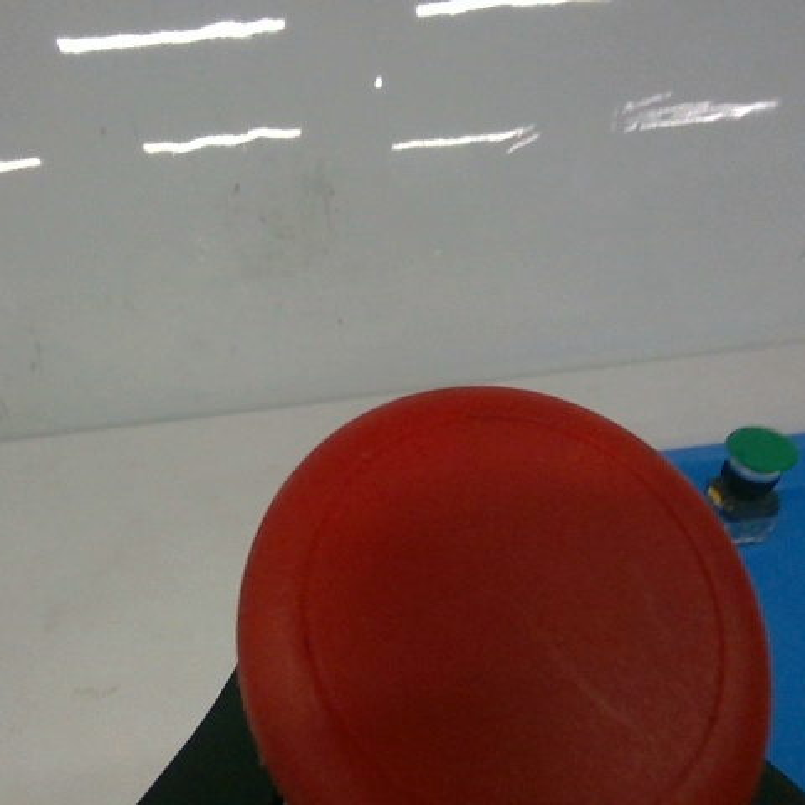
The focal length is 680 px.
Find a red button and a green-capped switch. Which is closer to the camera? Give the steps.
Red button: pixel (508, 606), depth ≈ 6.7 cm
Green-capped switch: pixel (757, 460), depth ≈ 39.7 cm
Compare the depths: 6.7 < 39.7
Closer to the camera: red button
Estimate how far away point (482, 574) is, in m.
0.069
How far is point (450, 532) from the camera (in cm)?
7.1
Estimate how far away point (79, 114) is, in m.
0.516
